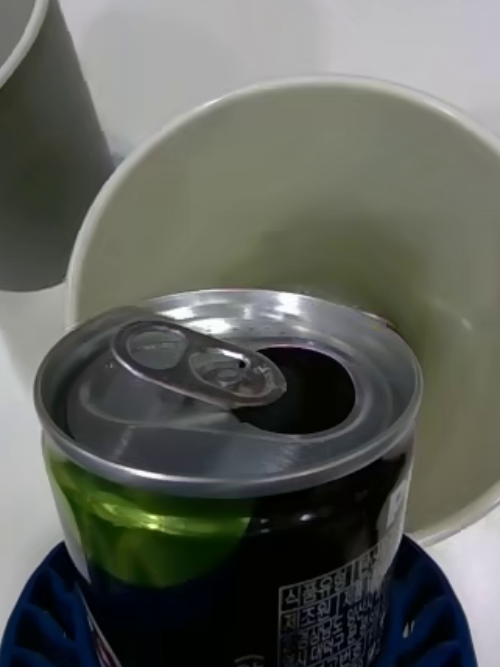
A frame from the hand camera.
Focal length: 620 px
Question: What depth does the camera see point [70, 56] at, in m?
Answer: 0.36 m

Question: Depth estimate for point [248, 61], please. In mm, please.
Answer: 563 mm

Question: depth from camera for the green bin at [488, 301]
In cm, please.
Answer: 30 cm

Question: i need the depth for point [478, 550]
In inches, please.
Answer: 17 in

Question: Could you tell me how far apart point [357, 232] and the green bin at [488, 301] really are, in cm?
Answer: 10 cm

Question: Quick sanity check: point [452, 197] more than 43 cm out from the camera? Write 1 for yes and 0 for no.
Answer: 0

